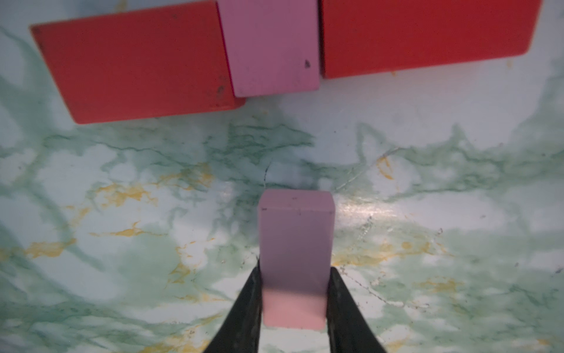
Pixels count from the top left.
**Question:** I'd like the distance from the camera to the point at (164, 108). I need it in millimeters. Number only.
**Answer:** 69

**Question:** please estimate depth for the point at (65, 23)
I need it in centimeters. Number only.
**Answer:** 6.1

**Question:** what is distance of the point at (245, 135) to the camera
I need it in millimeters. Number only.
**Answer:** 86

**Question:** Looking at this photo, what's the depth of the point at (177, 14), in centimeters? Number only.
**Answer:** 6.0

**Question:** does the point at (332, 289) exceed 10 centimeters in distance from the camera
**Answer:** no

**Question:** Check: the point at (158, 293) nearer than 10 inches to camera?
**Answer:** yes

